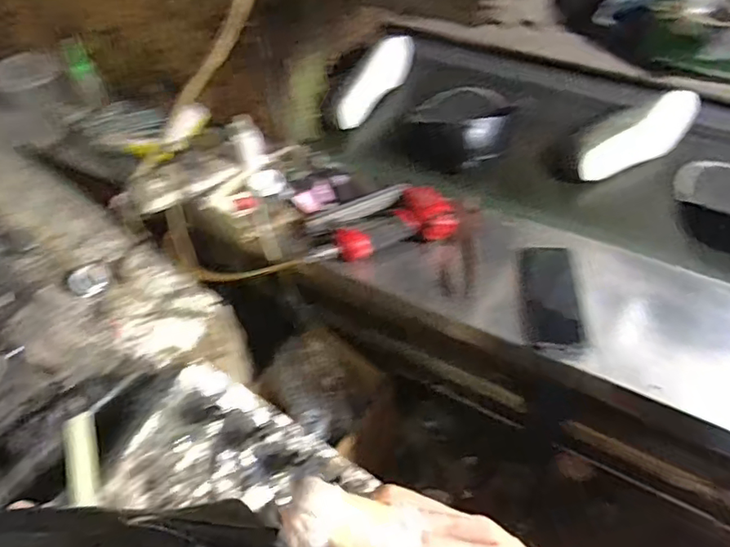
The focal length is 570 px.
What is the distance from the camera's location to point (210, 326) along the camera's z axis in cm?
107.3

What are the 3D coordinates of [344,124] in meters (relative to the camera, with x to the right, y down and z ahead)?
(-0.041, -0.295, 1.121)

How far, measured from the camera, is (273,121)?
1.035 metres

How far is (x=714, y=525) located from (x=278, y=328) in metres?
1.140

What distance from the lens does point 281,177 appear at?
0.997m

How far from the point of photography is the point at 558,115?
1.088 meters

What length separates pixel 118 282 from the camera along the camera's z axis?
3.336 ft

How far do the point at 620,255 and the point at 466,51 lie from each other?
1.907 ft

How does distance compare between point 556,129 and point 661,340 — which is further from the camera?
point 556,129

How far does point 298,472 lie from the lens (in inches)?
31.15

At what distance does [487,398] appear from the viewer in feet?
4.934

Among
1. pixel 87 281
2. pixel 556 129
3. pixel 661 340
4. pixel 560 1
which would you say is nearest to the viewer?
pixel 661 340

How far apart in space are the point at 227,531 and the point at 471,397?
4.195 feet

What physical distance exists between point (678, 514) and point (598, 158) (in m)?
0.914

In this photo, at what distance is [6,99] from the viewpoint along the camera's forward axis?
117.9cm

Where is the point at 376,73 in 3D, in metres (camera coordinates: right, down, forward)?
(0.025, -0.415, 1.178)

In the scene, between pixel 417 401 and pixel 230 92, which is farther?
pixel 417 401

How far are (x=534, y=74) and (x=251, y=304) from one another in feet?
2.918

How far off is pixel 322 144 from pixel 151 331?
478 millimetres

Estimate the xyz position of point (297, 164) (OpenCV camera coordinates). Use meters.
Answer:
(-0.120, -0.194, 1.010)

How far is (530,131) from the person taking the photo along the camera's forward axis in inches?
43.10

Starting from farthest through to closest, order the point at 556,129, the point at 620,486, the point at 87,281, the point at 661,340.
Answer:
the point at 620,486, the point at 556,129, the point at 87,281, the point at 661,340
